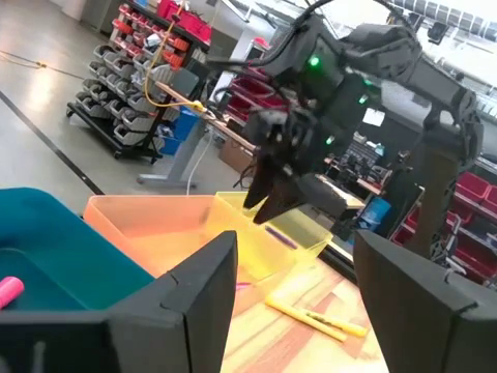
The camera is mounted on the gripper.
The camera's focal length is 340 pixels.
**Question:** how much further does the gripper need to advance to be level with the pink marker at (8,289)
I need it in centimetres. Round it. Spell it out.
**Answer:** thirteen centimetres

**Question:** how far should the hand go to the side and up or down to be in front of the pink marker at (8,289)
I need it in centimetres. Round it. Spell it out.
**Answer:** left by twenty-two centimetres / down by eleven centimetres

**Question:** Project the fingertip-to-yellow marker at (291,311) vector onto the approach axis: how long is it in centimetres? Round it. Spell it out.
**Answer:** thirty centimetres

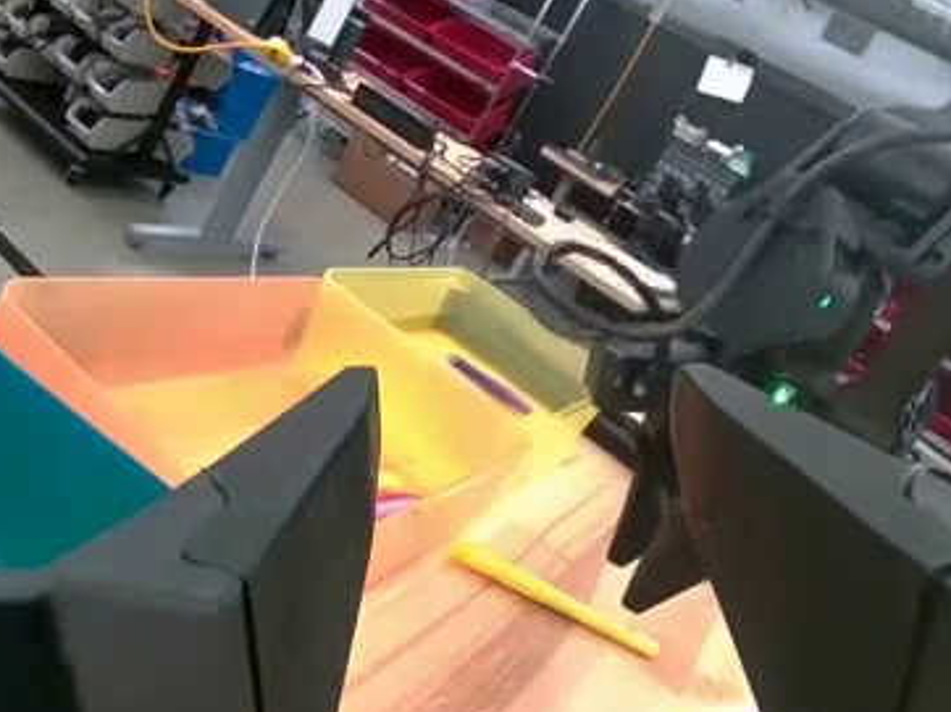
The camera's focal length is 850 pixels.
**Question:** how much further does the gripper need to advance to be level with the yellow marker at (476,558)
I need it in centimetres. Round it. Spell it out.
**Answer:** thirty centimetres

